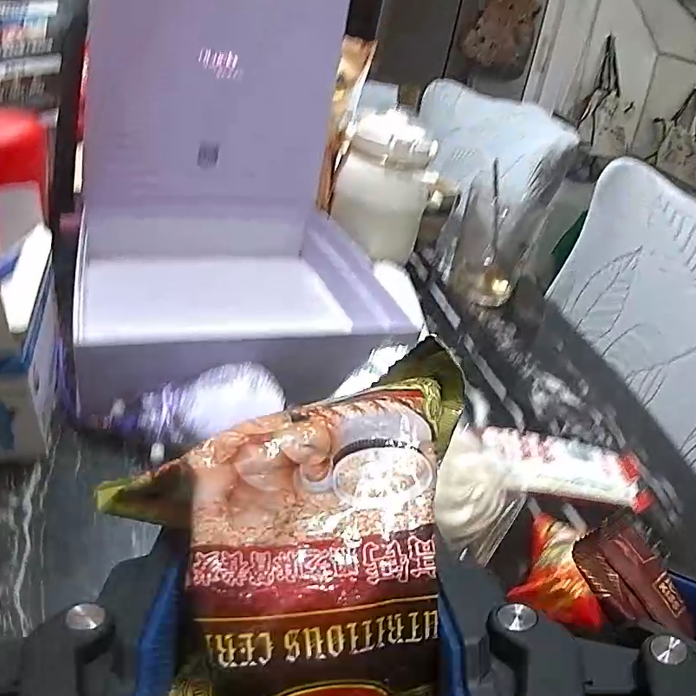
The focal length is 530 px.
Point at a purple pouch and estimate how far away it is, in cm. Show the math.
Location: (211, 394)
Opposite edges: (122, 437), (278, 383)
Size in pixels = sqrt((278 - 122)^2 + (437 - 383)^2) = 165 px
Real size: about 9.4 cm
Distance = focal length * real size / size in pixels = 530 * 9.4 / 165 = 30.2 cm
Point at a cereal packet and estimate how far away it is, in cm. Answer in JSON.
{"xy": [315, 555], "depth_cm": 8.2}
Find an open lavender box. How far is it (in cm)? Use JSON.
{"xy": [211, 303], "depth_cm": 42.9}
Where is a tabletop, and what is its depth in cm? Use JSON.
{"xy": [21, 572], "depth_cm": 21.6}
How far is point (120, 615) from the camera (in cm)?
7.8
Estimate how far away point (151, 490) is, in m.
0.097
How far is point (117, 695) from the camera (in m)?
0.063
